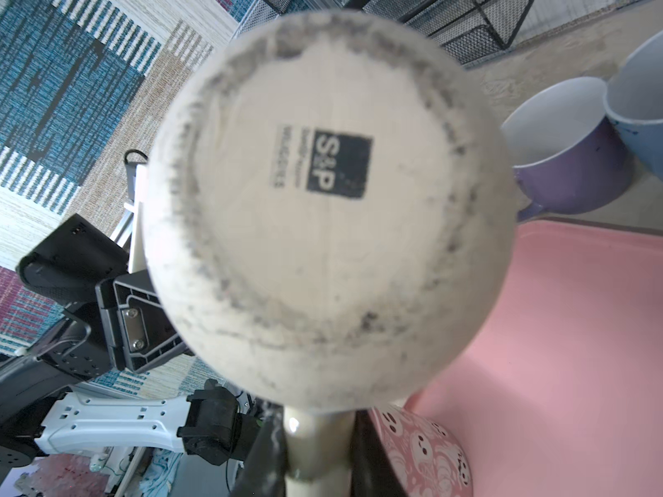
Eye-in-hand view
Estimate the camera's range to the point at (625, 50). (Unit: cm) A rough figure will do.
33 centimeters.
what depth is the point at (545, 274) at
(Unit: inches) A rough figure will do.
11 inches.
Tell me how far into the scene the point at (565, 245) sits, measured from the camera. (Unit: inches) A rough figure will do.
11 inches.
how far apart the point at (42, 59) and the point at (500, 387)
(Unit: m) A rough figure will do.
0.86 meters.
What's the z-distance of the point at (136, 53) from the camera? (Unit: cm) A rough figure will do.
54 centimeters.
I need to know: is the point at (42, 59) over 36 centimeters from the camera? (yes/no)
Yes.
